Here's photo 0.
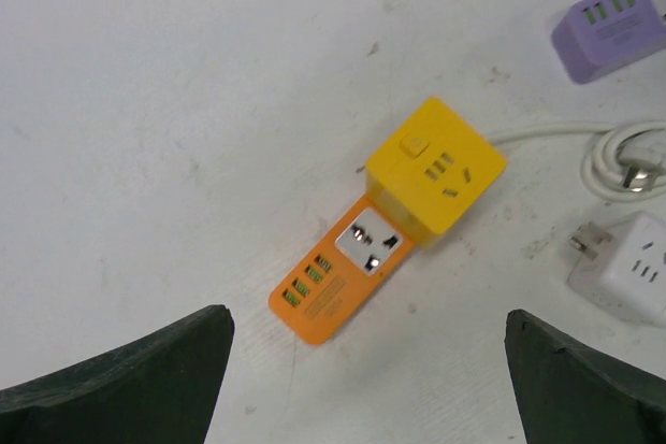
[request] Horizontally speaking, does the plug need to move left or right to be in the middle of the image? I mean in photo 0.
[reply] Left
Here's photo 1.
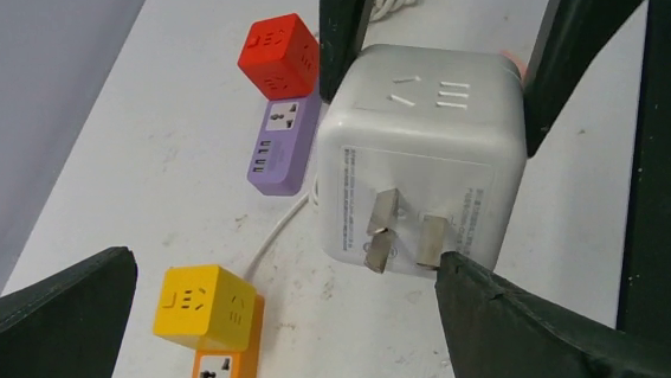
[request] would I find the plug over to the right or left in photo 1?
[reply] Left
